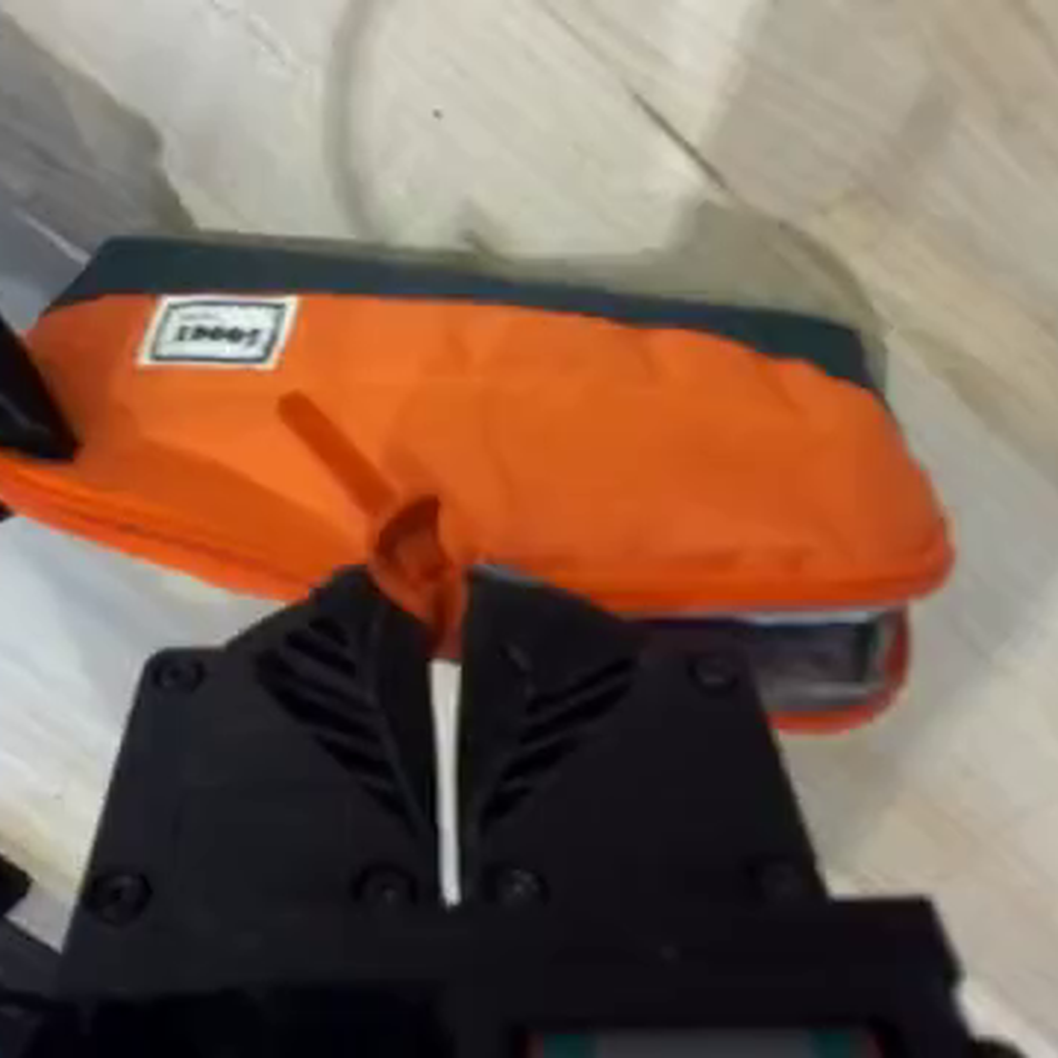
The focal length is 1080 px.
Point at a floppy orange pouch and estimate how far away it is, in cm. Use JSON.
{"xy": [436, 424], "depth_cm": 22.2}
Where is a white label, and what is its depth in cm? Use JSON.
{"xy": [213, 333], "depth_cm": 25.8}
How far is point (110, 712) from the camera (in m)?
0.41
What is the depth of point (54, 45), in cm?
27.6
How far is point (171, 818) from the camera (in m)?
0.15
